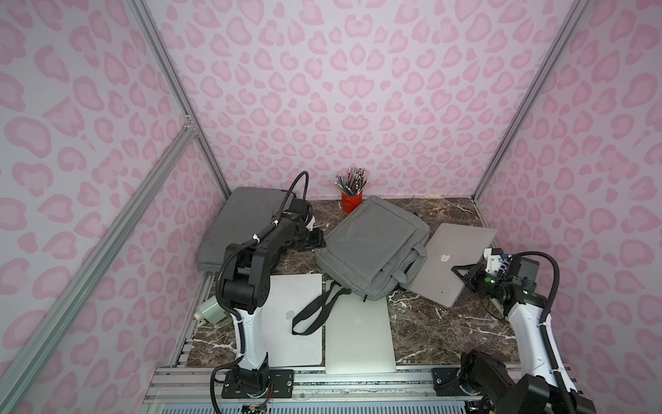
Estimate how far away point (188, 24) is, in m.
0.75
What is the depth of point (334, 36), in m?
0.79
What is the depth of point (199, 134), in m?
0.98
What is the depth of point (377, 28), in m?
0.77
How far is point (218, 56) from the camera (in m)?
0.81
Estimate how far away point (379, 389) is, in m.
0.74
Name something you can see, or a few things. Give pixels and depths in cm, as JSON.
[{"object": "bundle of pencils", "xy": [352, 185], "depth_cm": 111.3}]
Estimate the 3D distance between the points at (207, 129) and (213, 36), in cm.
32.9
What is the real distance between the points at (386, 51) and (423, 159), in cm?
45.5
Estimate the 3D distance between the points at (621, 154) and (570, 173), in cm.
14.0
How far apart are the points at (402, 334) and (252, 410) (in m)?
0.49
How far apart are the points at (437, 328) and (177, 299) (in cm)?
88.1
